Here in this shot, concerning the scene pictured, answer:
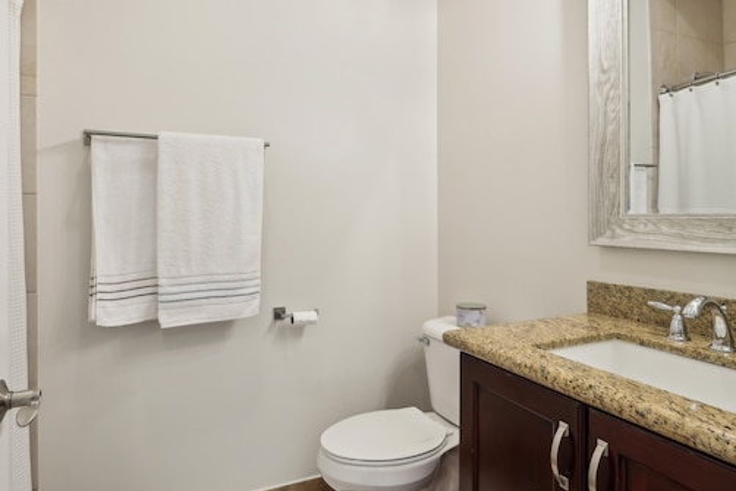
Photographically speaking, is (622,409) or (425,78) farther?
(425,78)

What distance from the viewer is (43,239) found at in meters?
1.46

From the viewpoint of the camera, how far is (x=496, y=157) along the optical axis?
1856mm

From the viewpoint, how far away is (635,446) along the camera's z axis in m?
0.81

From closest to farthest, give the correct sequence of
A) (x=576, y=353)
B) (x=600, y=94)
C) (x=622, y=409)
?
(x=622, y=409) < (x=576, y=353) < (x=600, y=94)

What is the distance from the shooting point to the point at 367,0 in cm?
199

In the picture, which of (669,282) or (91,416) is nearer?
(669,282)

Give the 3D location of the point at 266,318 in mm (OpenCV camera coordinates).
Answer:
(-416, 294, 1849)

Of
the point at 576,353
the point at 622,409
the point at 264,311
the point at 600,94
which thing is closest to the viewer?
the point at 622,409

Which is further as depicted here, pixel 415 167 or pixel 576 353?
pixel 415 167

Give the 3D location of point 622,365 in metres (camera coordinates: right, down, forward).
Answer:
(0.65, 0.31, 1.24)

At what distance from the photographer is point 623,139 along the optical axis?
138cm

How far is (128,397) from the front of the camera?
1614 mm

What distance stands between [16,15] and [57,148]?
41 cm

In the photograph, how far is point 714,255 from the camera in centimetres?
120

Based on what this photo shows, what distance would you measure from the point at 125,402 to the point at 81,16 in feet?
4.43

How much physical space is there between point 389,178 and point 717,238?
1.22 m

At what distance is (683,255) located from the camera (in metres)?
1.27

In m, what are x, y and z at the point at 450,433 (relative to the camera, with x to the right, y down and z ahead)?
(0.29, 0.66, 1.67)

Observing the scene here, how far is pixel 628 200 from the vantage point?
4.53 ft

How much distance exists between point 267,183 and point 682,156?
136 cm

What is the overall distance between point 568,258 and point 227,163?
1.24 metres

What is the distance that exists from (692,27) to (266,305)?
163cm
